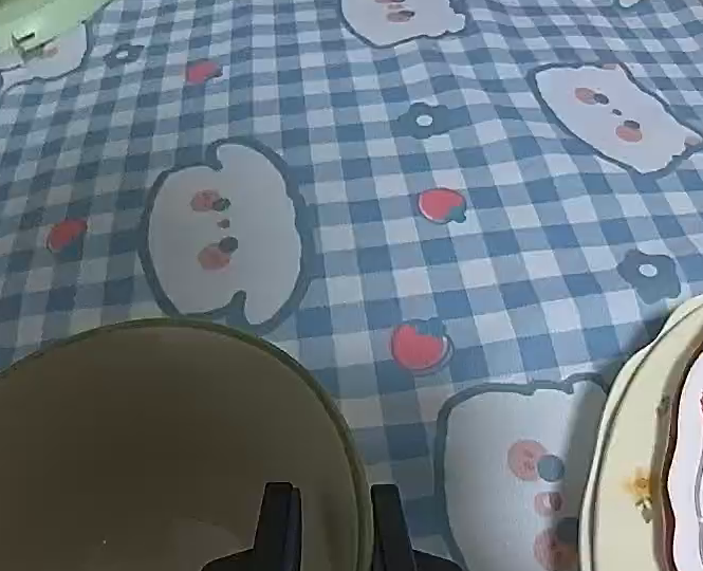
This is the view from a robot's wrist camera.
Of the spot at <409, 172> and the spot at <385, 534>, the one farther from the camera is the spot at <409, 172>.
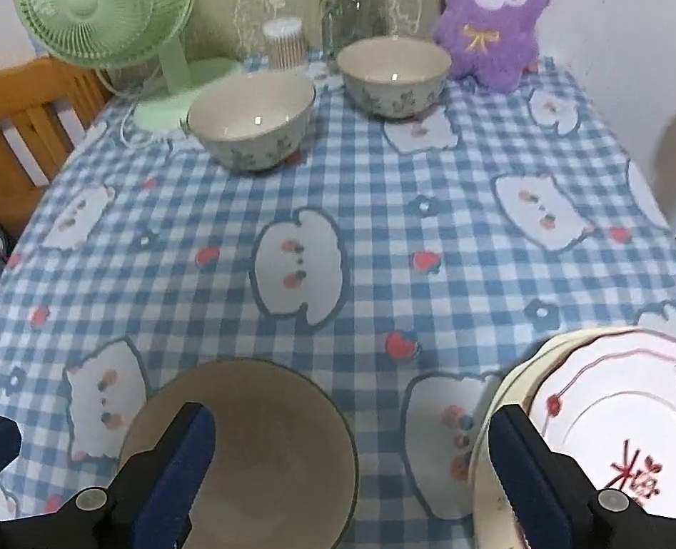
Of the spot at <222, 232> and the spot at <366, 53>, the one farther from the camera is the spot at <366, 53>.
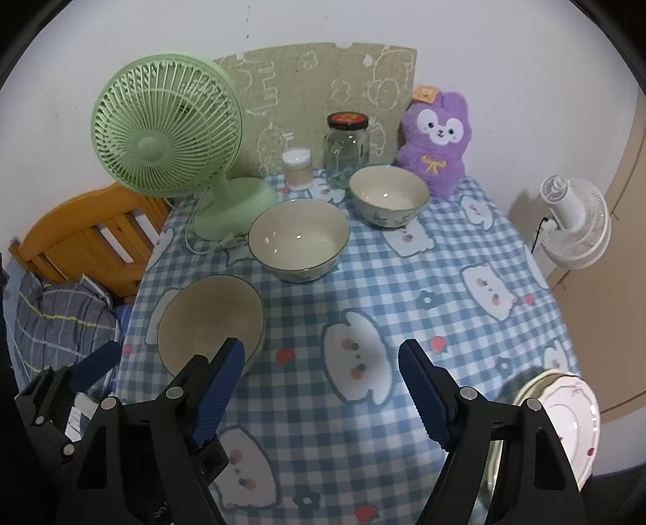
Of the spot at <343, 125> and the spot at <255, 210>, the one farther from the camera is the spot at <255, 210>.
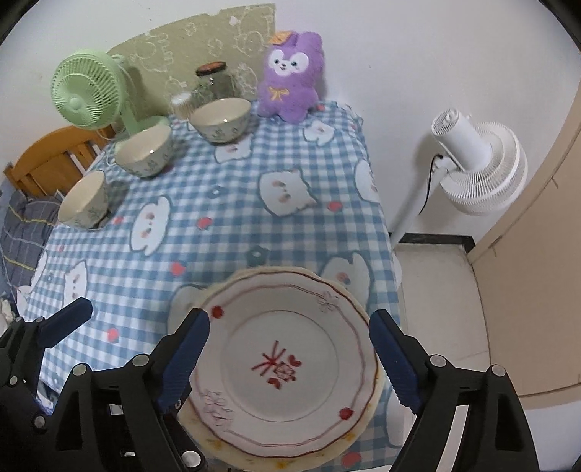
Of the spot at <197, 313> and the spot at <300, 264>, the one farther from the camera is the spot at <300, 264>.
